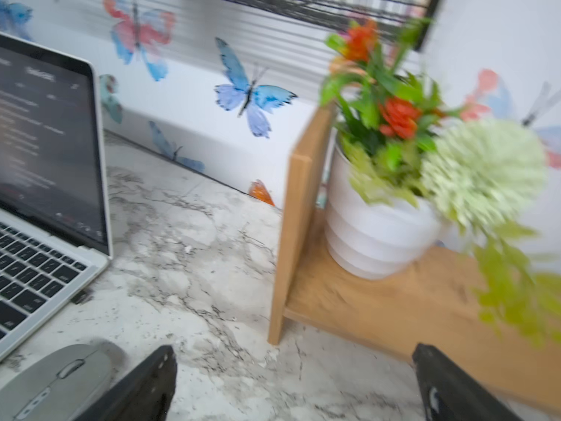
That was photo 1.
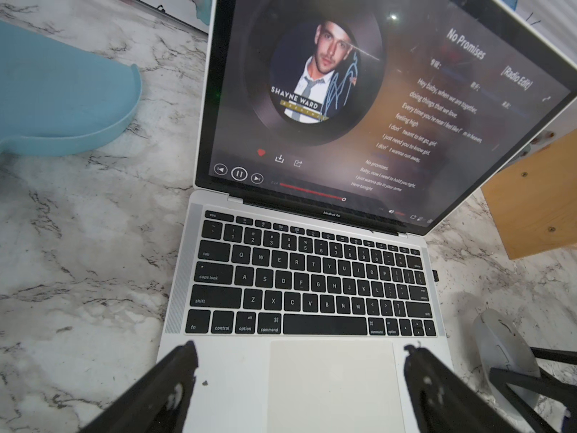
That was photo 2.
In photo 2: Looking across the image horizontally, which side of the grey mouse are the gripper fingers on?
Left.
